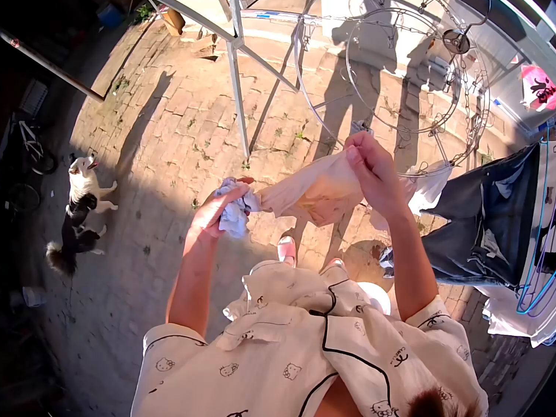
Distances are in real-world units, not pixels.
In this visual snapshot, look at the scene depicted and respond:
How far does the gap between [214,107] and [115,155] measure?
105.1cm

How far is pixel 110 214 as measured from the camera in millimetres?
1550

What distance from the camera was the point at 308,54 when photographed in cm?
143.4

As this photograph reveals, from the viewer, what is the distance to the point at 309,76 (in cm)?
146.3

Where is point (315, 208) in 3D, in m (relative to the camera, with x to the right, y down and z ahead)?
(0.072, 0.001, 0.434)

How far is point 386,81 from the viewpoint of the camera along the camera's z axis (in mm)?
1341

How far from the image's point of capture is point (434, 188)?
42.9 cm

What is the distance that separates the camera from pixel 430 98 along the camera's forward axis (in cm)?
124.7

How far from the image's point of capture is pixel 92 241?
4.878 ft

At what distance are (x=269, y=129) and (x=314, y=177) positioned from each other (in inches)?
49.10

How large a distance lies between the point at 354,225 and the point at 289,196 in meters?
1.046

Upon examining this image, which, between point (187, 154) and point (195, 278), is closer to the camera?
point (195, 278)

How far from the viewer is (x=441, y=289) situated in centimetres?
110.4

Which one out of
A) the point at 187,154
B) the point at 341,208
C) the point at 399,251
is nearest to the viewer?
the point at 399,251

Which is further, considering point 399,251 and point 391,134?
point 391,134

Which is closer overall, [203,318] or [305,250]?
[203,318]

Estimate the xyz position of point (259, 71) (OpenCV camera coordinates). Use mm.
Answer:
(-136, -1048, 1503)

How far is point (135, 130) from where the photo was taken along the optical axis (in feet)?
5.430

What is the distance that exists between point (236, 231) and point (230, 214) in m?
0.029

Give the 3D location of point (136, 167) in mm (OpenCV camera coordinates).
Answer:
(-1180, -344, 1603)

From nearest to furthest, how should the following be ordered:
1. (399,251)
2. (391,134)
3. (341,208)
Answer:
(399,251)
(341,208)
(391,134)

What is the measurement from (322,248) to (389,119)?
974 mm

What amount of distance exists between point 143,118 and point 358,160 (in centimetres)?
204.3
